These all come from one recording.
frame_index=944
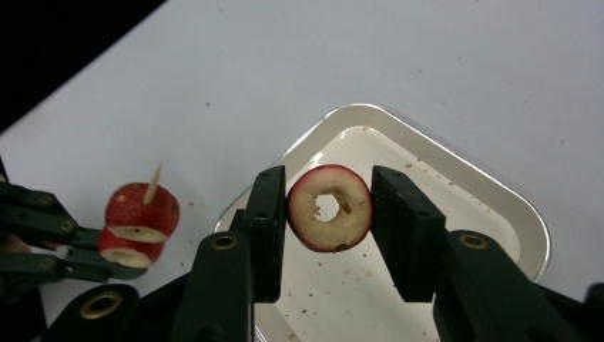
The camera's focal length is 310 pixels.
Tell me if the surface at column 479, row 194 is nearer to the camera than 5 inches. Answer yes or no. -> no
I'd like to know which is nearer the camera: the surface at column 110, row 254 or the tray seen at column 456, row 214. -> the surface at column 110, row 254
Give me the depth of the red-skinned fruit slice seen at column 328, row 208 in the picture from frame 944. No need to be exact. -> 8 inches
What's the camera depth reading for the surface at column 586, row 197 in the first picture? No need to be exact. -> 6 inches
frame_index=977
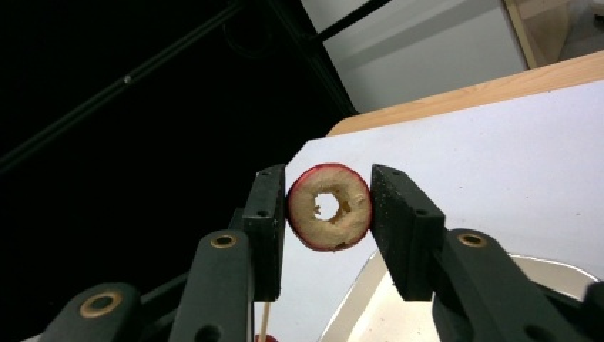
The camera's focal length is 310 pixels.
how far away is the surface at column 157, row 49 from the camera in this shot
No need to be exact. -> 45 inches
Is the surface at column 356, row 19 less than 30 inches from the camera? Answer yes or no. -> no
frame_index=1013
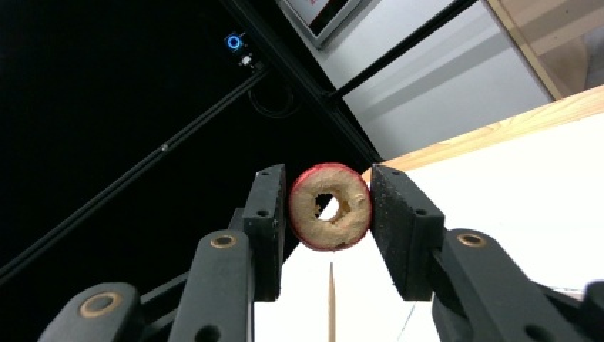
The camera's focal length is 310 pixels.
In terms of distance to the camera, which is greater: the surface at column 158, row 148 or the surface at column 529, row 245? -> the surface at column 158, row 148
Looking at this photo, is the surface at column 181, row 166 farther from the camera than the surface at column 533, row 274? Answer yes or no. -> yes
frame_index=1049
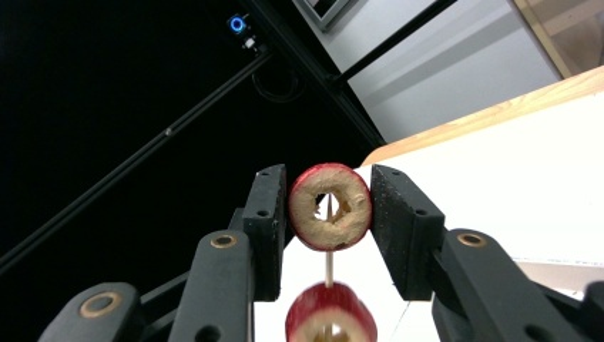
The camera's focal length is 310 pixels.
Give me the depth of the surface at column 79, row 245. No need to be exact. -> 40 inches
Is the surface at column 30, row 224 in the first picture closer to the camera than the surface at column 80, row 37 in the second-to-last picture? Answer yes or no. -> yes
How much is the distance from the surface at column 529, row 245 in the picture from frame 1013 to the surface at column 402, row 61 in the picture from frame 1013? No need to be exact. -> 55 inches
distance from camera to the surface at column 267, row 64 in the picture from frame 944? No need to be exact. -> 11 inches
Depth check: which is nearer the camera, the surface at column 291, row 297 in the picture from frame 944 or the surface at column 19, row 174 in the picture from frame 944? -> the surface at column 291, row 297 in the picture from frame 944
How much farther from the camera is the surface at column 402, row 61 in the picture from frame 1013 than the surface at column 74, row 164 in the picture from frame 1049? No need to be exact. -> 18 inches
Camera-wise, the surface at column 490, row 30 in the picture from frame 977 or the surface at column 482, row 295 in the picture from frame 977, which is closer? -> the surface at column 482, row 295 in the picture from frame 977
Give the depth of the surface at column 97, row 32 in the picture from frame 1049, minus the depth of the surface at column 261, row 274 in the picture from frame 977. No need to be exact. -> 41 inches
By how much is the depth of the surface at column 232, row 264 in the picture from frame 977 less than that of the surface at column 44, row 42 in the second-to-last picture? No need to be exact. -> 39 inches
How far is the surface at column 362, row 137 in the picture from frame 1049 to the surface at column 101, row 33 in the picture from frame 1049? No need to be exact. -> 46 inches
